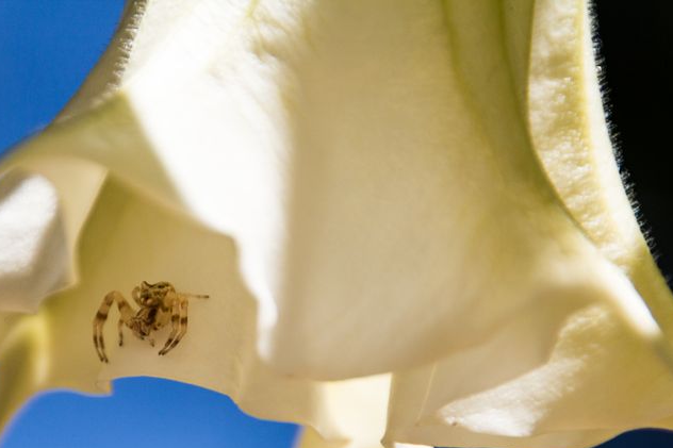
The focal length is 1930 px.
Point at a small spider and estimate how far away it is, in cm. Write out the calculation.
Pixel: (146, 316)
Endpoints: (94, 328), (208, 297)
Span in pixels = sqrt((208 - 94)^2 + (328 - 297)^2) = 118 px
True span: about 1.7 cm
Distance = focal length * true span / span in pixels = 1930 * 1.7 / 118 = 27.8 cm
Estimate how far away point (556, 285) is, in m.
0.236
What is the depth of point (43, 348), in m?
0.262
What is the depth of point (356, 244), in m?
0.245
